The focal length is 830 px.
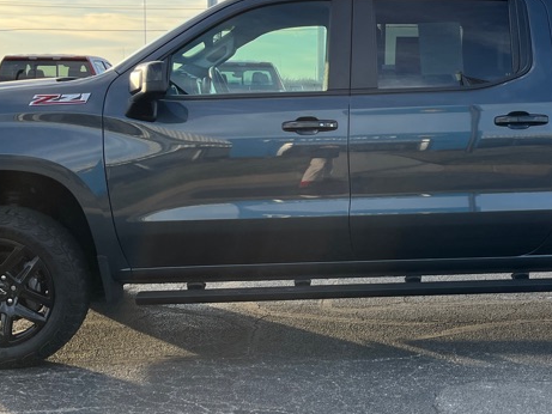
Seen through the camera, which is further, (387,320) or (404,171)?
(387,320)

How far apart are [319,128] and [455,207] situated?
83 cm

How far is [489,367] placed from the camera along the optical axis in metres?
4.34

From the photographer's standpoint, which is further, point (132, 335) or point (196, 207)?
point (132, 335)

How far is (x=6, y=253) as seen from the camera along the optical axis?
4653mm

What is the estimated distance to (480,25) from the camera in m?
4.47

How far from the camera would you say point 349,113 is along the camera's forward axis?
14.2 ft

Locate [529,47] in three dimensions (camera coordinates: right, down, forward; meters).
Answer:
(1.38, -0.87, 4.41)

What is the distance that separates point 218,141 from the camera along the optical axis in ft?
14.2

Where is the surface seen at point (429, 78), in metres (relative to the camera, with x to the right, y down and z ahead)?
(0.82, -0.69, 4.40)

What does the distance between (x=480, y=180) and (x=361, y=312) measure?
1.60 m

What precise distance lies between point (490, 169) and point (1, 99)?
8.37 feet

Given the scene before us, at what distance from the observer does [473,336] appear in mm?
4925

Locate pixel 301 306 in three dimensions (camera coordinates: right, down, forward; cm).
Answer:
(18, 69, 579)

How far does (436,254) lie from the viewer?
4473 mm

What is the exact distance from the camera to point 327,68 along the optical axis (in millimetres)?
4443

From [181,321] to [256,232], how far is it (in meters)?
1.42

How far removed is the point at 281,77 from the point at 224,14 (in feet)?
1.46

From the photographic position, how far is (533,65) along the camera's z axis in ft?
14.3

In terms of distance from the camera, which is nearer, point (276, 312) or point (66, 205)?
point (66, 205)

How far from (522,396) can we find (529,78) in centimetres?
168
